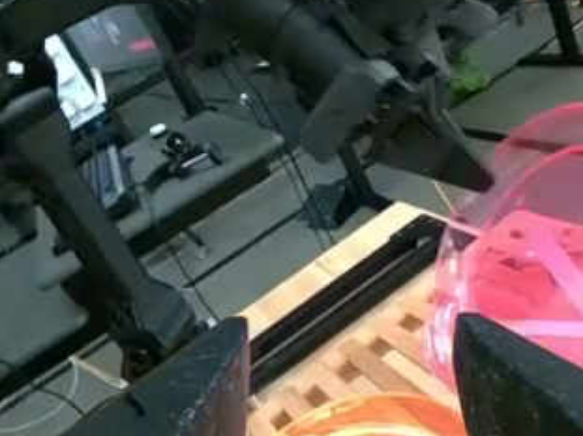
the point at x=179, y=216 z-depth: 38.9 inches
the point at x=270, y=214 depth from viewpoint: 131.3 inches
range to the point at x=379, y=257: 31.6 inches
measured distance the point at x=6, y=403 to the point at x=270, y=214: 95.7 inches
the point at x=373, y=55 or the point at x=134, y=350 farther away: The point at x=134, y=350
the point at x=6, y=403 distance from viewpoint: 37.3 inches
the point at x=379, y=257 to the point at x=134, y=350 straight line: 13.5 inches
